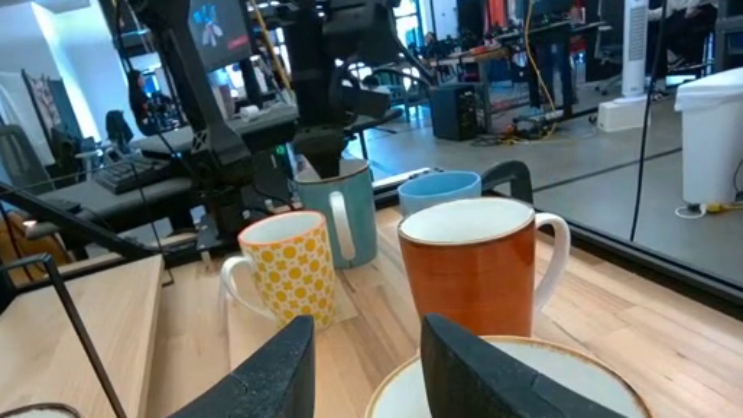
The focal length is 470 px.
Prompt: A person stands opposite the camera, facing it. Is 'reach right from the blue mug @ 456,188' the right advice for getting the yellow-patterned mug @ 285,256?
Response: yes

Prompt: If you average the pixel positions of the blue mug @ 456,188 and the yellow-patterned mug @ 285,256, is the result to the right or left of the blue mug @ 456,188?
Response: left

